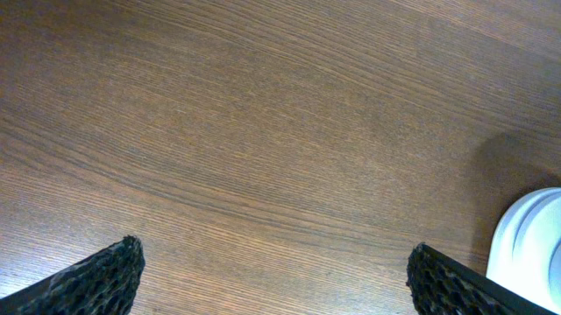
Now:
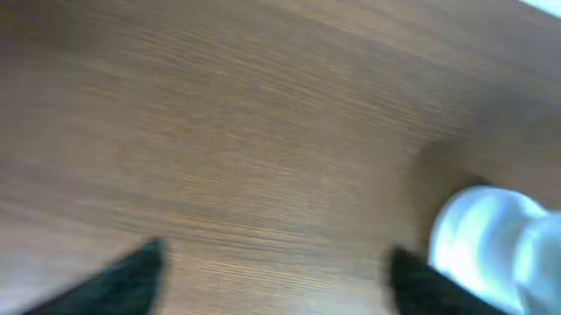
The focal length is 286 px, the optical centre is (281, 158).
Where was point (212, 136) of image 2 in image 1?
[263, 114]
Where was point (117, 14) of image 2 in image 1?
out of view
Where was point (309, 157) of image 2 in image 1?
[362, 141]
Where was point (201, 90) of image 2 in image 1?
[254, 67]
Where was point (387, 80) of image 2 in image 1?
[451, 64]
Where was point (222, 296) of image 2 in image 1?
[265, 274]
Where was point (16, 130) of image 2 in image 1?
[83, 99]
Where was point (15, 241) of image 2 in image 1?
[80, 202]
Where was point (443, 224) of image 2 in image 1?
[509, 226]
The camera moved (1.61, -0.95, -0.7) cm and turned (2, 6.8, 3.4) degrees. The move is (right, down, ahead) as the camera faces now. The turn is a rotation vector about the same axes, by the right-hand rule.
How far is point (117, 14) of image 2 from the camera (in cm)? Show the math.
Same point in image 1: out of view, so can't triangulate
Depth ≈ 28.0 cm
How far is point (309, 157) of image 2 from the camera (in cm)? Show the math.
Same point in image 1: (362, 141)
Lens distortion: small
With the camera's turn undone = (362, 141) rotated by (-2, -6.8, -3.4) degrees = (325, 148)
Disparity in x = 325 − 309 = 16 px
Pixels from centre = 325 − 281 = 44 px
Depth = (focal length × move right − pixels from centre × move ahead) ÷ disparity = (286 × 1.61 − 44 × (-0.7)) ÷ 16 = (460.46 − (-30.8)) ÷ 16 = 491.26 ÷ 16 = 30.7 cm
